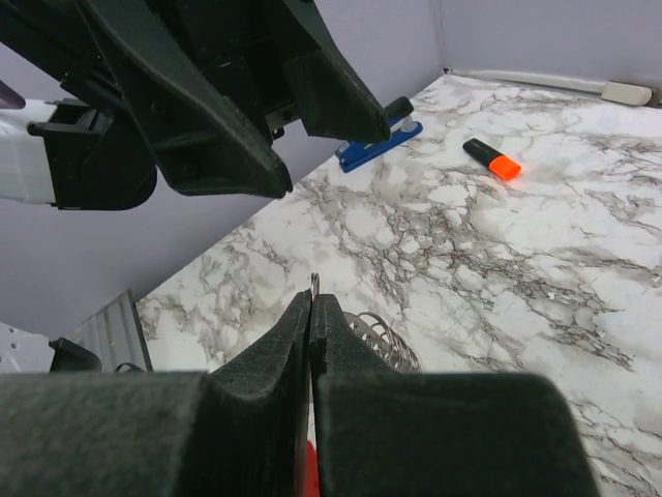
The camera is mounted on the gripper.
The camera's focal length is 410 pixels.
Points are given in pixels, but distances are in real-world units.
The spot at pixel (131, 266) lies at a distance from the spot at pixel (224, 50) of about 59 cm.
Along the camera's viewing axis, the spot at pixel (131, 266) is 69 cm out.
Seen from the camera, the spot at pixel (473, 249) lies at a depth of 47 cm.
